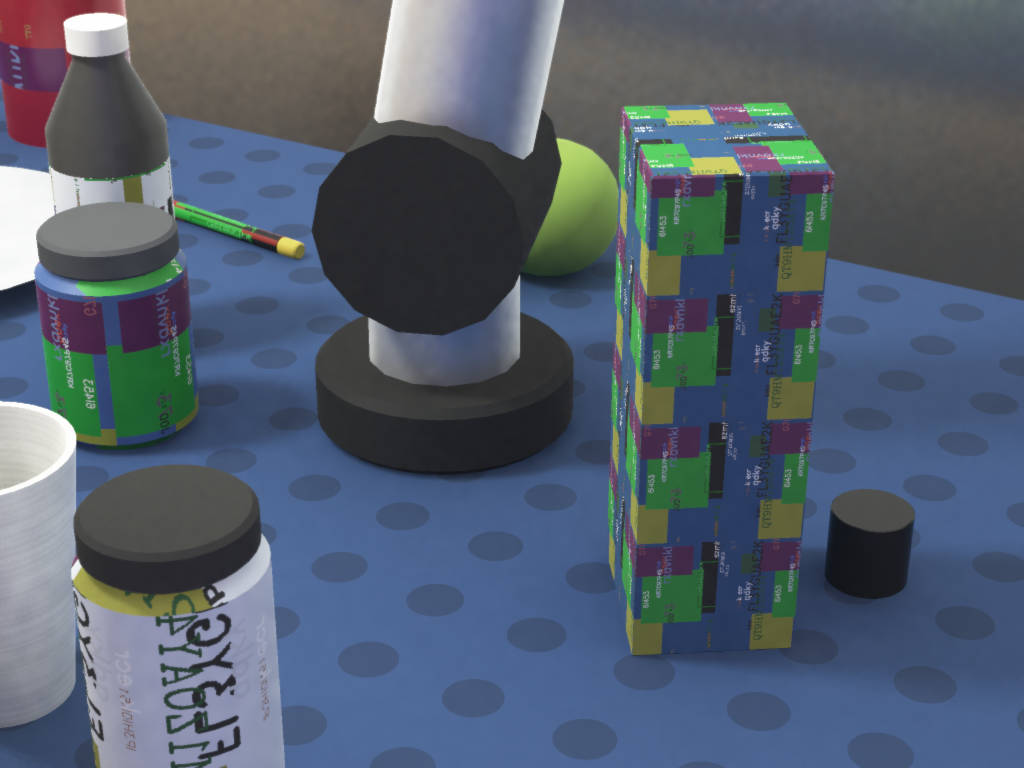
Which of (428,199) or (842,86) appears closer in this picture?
(428,199)

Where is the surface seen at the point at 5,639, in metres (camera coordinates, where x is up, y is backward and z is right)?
(-0.092, -0.656, -0.183)

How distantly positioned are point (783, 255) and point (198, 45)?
110.6cm

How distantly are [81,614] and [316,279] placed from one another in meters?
0.493

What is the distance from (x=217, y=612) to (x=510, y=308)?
12.77 inches

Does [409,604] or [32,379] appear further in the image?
[32,379]

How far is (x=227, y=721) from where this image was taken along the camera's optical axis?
0.579m

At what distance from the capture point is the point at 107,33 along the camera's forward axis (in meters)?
0.880

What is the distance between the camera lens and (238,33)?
1620 mm

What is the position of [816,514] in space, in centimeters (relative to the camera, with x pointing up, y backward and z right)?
(-5.9, -81.5, 13.7)

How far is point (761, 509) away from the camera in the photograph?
692 mm

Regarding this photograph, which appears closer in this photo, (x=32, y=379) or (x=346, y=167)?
(x=346, y=167)

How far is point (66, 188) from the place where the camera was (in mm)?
904

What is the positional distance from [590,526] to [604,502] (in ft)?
0.072

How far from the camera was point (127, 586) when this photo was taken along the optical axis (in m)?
0.553

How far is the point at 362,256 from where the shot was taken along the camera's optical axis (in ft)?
2.654

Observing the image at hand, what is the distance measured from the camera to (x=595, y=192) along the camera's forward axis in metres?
1.011

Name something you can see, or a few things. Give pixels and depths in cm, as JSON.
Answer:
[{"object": "jar", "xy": [177, 622], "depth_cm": 55.5}]
